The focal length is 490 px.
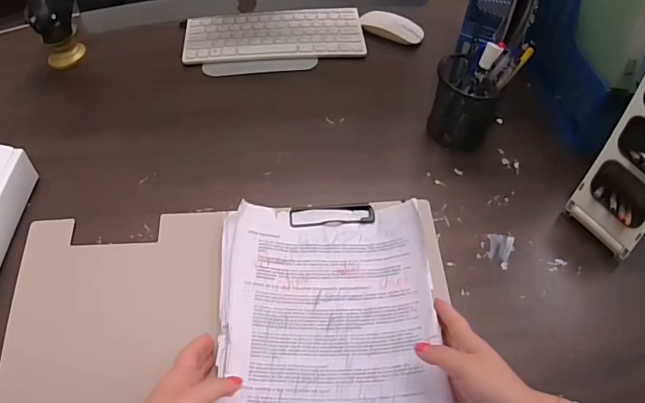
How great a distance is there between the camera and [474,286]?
505 millimetres

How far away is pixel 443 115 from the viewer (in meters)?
0.607

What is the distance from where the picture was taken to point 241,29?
72.8 centimetres

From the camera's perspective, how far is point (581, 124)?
62.2 cm

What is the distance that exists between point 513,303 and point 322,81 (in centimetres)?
40.7

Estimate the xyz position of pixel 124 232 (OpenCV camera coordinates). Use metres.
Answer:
(-0.225, 0.035, 0.519)

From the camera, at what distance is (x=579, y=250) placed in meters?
0.539

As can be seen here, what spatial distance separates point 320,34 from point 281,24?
0.065m

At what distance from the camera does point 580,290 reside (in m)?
0.500

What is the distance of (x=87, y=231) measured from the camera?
0.515 m

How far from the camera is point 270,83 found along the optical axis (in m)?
0.686

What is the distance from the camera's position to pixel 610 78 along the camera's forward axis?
1.766ft

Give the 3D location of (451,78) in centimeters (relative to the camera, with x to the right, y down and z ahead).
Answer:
(16.4, -15.4, 58.1)

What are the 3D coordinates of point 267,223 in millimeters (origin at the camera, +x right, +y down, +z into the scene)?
(-59, 23, 519)
